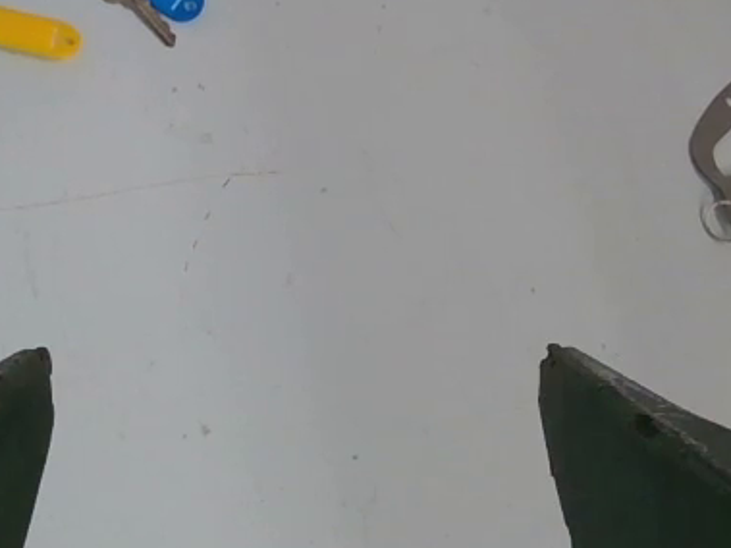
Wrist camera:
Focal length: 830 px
Where along the depth axis is the spot at (689,105), counting from the camera (inches)? Number only.
20.0
Tell me whether the spot at (514,379) is closer to the camera than the spot at (610,496). Write 1 for yes and 0 for no.
0
Report the depth value at the spot at (228,450). In inches, please. Number only.
13.7
Judging from the image, how far is the spot at (502,10) from the spot at (228,450) (inches)? Number only.
11.6
What's the distance from my viewpoint to the spot at (502,10) (inches)? Number only.
18.9
depth of the spot at (288,43)
In inches, please. Number only.
16.6
